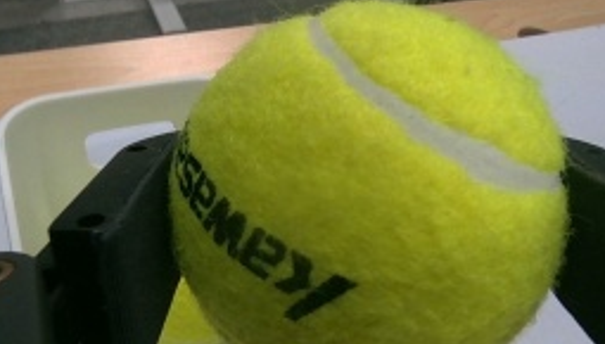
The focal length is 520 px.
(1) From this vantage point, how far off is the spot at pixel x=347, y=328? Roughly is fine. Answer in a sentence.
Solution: The spot at pixel x=347, y=328 lies at roughly 0.07 metres from the camera.
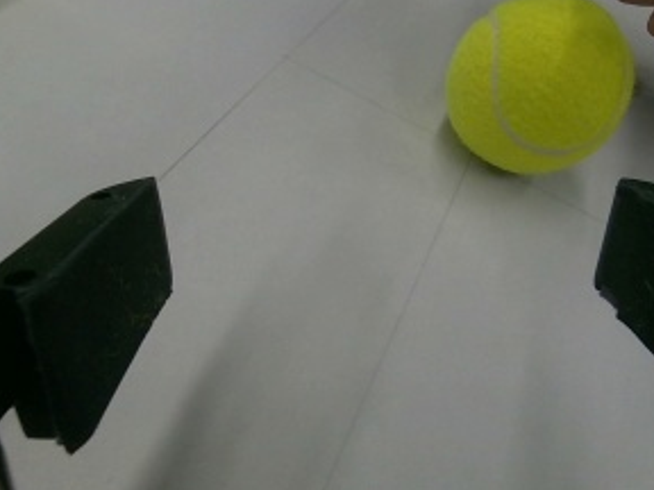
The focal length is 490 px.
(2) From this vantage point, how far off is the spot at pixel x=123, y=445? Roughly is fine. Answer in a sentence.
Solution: The spot at pixel x=123, y=445 lies at roughly 0.12 metres from the camera.
